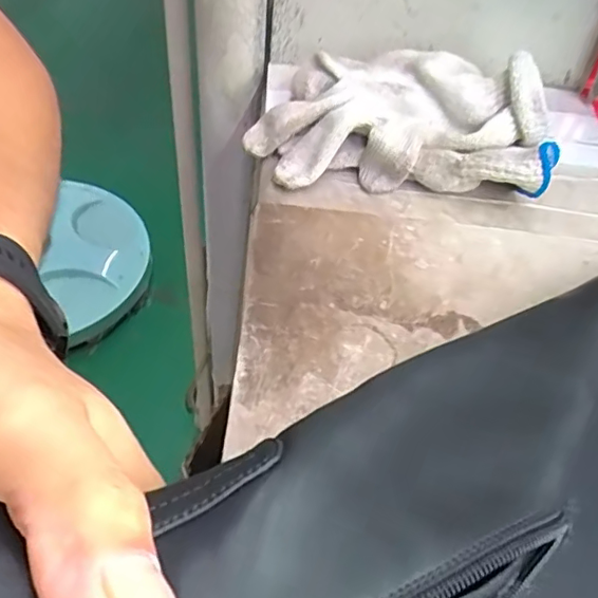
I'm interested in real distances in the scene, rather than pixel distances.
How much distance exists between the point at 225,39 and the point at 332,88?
3.42 inches

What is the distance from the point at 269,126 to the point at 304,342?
164 mm

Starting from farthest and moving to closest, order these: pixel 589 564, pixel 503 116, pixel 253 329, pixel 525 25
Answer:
1. pixel 525 25
2. pixel 503 116
3. pixel 253 329
4. pixel 589 564

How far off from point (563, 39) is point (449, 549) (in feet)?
1.48

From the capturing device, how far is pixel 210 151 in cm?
52.1

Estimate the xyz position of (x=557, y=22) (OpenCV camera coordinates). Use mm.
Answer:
(186, -199, 437)

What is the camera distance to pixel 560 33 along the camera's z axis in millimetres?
459

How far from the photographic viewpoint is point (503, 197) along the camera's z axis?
1.220 feet

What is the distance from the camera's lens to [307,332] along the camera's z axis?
0.30 meters

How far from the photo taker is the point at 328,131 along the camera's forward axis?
0.37 m

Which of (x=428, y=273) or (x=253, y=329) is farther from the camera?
(x=428, y=273)

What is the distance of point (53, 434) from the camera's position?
0.430 ft

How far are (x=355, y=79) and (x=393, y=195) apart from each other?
3.42 inches

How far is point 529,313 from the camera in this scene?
0.24 metres

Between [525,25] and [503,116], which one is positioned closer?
[503,116]

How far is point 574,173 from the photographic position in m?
0.41

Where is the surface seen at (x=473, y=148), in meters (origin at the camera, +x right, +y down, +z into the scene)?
(0.104, -0.089, 0.359)

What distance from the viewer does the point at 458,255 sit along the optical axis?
34.1cm

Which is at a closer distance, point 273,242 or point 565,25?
point 273,242

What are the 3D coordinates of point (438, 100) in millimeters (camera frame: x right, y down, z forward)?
(89, -125, 384)

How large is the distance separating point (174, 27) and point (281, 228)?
27.1cm

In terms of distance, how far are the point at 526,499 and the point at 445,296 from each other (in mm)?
166

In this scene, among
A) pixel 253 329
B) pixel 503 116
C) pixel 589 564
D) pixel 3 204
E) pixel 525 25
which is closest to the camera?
pixel 589 564
